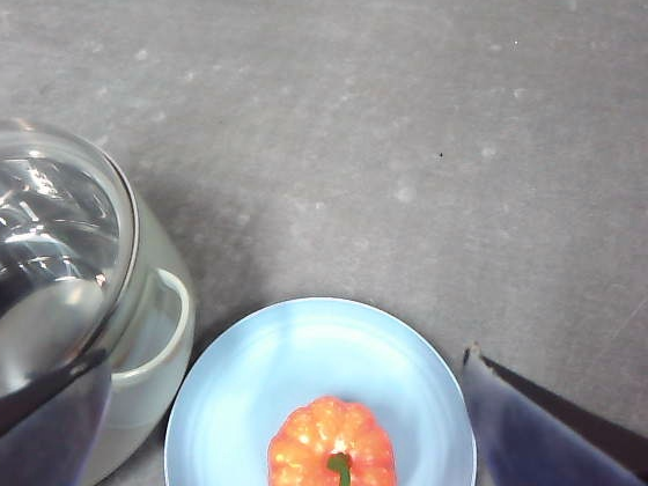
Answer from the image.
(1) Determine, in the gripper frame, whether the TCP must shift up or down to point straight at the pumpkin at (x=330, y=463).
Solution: down
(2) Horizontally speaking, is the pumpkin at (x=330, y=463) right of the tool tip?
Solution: yes
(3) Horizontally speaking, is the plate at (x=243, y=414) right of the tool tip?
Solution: no
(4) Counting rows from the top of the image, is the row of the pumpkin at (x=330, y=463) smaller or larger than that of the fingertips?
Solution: larger
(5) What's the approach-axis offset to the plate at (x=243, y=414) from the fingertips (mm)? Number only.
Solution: 191
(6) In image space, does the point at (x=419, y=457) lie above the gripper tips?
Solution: no
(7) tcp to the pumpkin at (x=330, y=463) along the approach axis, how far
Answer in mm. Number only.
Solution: 118
